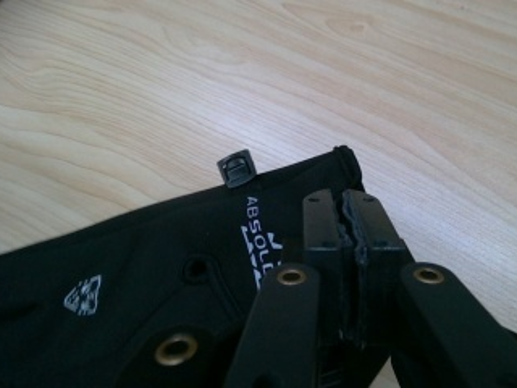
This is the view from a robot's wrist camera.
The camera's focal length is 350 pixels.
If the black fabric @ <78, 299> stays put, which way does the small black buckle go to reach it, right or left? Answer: left
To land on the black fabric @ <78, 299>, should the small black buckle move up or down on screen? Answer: down
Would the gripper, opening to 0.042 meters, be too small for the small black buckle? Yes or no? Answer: no
